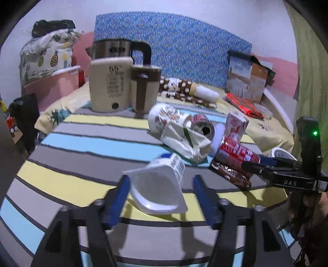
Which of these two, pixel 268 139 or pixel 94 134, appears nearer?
pixel 94 134

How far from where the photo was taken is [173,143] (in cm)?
22.9

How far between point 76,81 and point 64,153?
1068mm

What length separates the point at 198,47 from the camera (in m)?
1.08

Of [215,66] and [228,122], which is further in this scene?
[215,66]

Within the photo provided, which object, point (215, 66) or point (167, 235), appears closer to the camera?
point (167, 235)

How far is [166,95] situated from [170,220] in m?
0.73

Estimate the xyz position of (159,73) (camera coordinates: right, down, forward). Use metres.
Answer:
(-0.009, -0.194, 0.307)

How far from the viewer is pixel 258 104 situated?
110.2 cm

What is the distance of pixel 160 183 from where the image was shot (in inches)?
4.68

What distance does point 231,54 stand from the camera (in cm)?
101.8

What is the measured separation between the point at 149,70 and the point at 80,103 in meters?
0.44

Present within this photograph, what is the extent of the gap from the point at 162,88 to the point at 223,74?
107.3 cm

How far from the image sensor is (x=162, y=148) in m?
0.25

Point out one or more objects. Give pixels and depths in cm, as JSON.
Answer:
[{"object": "yogurt cup", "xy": [162, 181], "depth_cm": 11.7}]

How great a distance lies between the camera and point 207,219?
7.2 centimetres

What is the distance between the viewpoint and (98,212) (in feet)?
0.21

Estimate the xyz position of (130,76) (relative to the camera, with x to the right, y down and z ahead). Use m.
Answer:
(-0.089, -0.188, 0.310)
